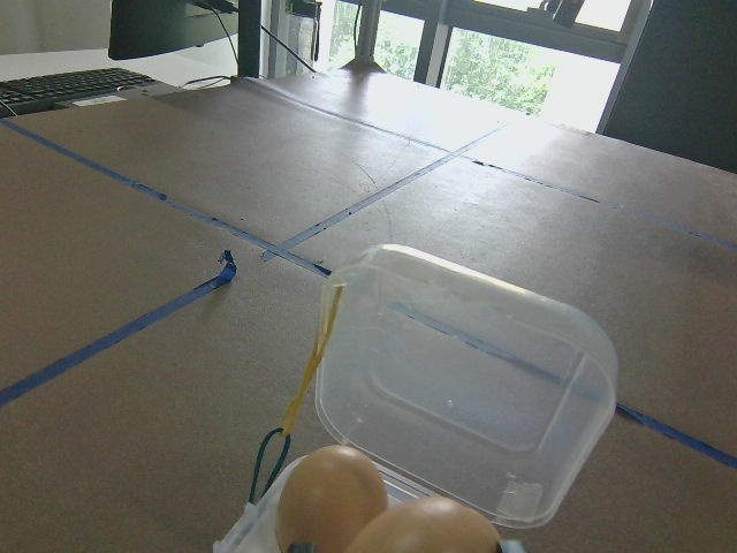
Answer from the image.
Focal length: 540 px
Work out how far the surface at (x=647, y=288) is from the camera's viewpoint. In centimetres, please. 50.9 centimetres
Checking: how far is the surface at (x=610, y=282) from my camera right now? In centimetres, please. 50.6 centimetres
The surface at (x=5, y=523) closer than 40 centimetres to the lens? Yes
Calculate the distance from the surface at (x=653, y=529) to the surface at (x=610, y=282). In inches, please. 10.8 inches
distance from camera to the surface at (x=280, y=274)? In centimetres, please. 42.4 centimetres
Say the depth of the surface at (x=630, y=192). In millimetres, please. 750 millimetres
